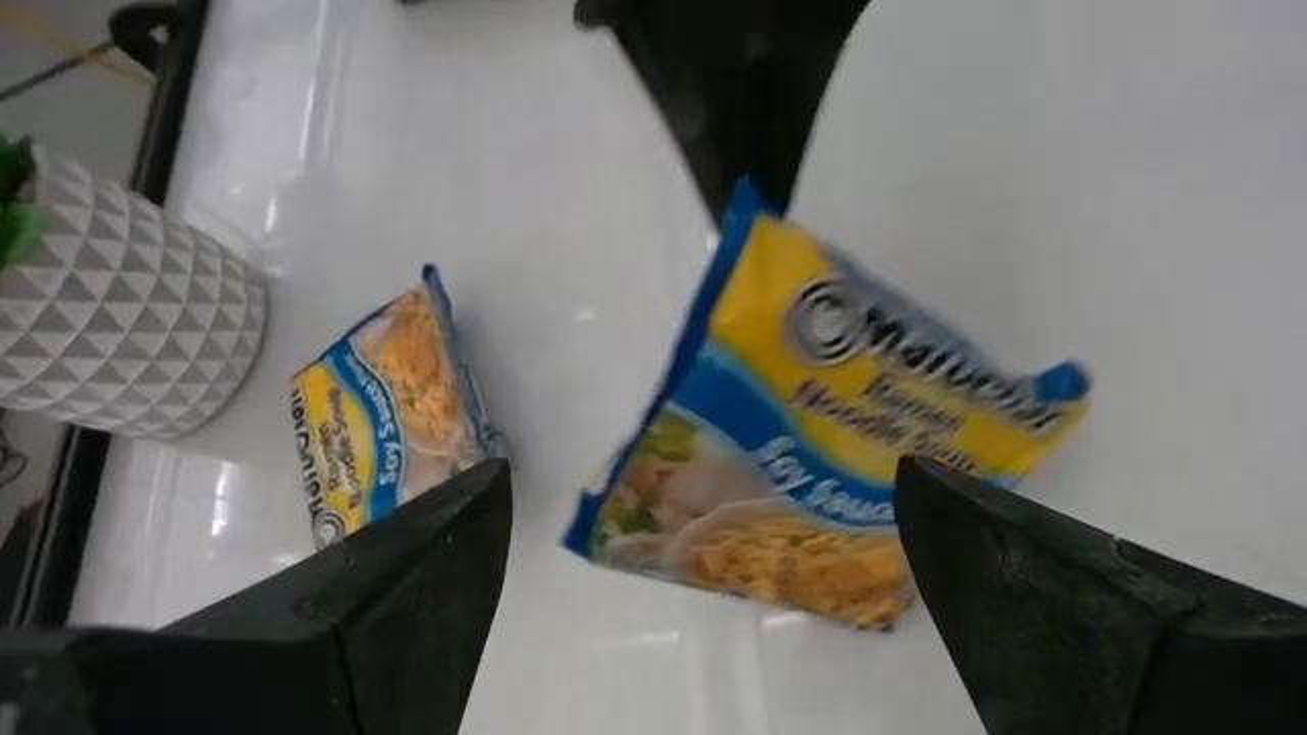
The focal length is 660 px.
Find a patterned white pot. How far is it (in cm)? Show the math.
Position in the image: (133, 305)
Opposite edges: (96, 426), (158, 208)
Span in pixels = sqrt((158 - 96)^2 + (426 - 208)^2) = 227 px
True span: about 12.4 cm
Distance = focal length * true span / span in pixels = 660 * 12.4 / 227 = 36.1 cm
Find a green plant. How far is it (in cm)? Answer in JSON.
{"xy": [21, 215], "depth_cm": 29.1}
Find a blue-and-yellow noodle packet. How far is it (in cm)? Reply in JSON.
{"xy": [393, 427], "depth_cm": 30.7}
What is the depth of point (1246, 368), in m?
0.225
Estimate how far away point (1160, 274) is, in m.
0.244
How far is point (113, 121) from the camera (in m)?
0.571
